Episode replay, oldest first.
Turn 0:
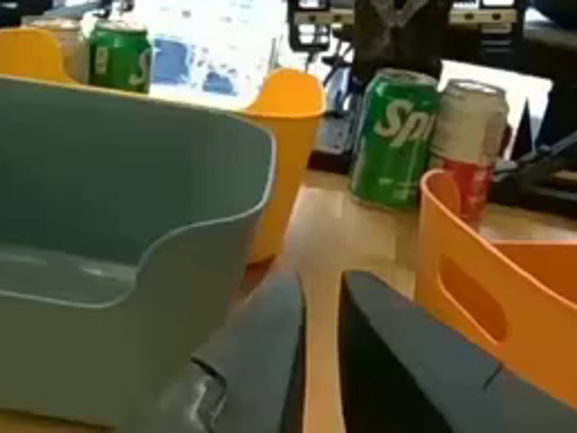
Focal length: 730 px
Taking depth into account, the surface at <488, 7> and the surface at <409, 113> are 121 mm apart.
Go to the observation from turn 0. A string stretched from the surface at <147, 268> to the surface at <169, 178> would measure 177 mm.
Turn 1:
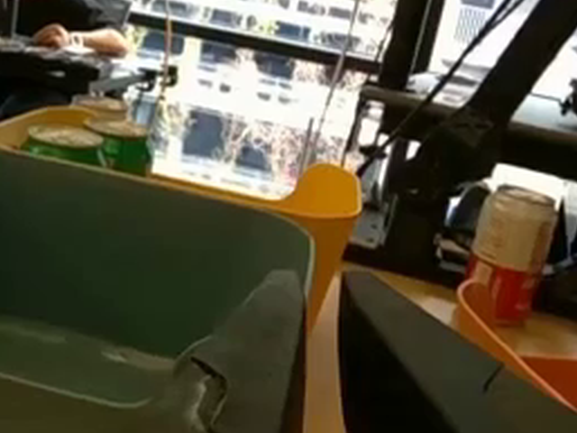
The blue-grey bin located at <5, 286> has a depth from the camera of 480 mm.
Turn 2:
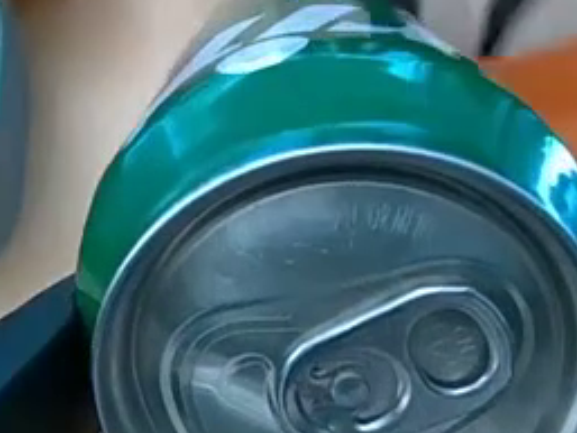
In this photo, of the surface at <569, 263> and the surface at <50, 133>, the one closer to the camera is the surface at <569, 263>.
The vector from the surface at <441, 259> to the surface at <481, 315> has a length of 7 mm.
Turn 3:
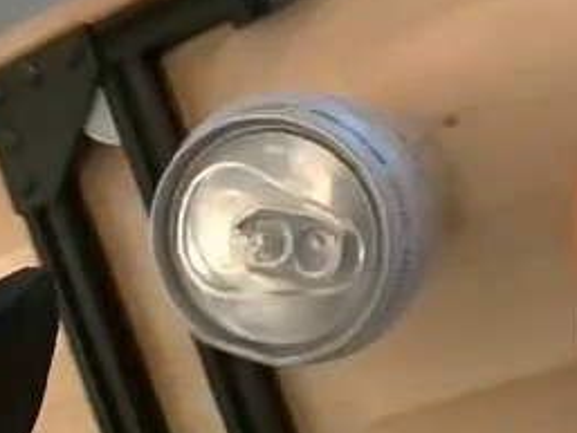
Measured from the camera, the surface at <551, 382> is 260 mm away.
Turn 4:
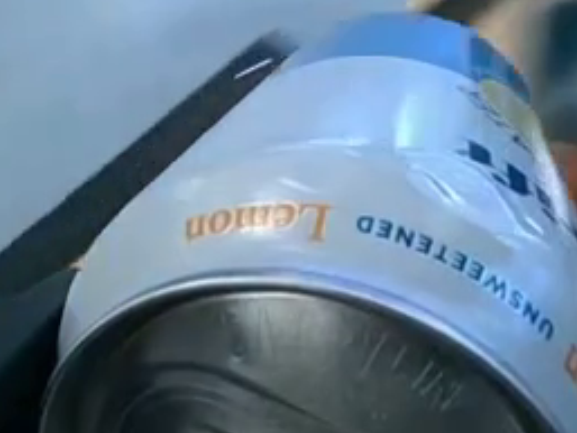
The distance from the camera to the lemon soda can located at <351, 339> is 68 mm.
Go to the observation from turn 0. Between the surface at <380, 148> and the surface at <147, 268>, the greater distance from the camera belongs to the surface at <380, 148>.
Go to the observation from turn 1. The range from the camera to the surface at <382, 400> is 81 mm.
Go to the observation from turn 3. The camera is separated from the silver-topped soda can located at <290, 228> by 144 mm.
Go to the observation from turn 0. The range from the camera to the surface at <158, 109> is 444 mm.
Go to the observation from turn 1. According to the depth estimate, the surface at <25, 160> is 461 mm from the camera.
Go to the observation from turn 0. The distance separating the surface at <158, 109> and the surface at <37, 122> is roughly 79 mm.
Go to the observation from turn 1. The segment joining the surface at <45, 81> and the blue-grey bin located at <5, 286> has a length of 1871 mm.
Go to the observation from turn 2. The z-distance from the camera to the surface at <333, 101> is 74 mm.
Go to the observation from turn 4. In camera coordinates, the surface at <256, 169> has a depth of 76 mm.
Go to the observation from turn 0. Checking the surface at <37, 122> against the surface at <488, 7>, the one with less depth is the surface at <37, 122>.
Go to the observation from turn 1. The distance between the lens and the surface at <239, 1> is 3263 mm.
